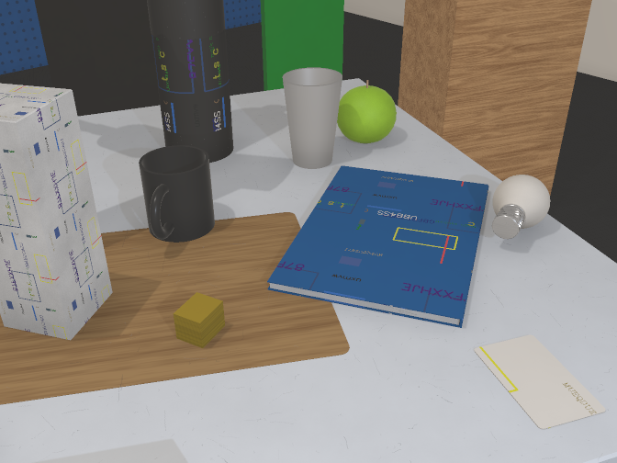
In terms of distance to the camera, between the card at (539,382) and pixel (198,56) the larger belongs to pixel (198,56).
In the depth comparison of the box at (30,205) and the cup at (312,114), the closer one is the box.
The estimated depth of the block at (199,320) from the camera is 50.7 cm.
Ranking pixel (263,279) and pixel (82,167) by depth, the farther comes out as pixel (263,279).
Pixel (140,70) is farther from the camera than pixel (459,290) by 216.5 cm.
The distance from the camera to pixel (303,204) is 72.1 cm.
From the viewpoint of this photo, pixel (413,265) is 60.0 cm away.
